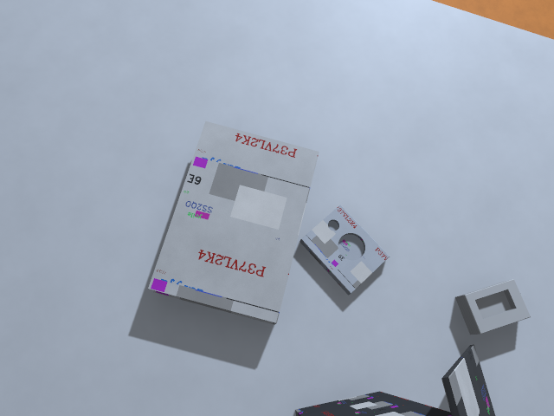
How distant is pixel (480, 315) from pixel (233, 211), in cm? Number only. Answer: 28.5
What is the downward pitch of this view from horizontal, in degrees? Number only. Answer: 72
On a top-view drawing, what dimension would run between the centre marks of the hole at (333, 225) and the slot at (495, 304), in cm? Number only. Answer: 19.1
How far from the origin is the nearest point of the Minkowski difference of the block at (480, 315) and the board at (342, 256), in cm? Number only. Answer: 8.7
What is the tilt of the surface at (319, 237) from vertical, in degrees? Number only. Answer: 90
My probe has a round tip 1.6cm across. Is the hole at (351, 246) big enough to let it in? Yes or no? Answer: Yes
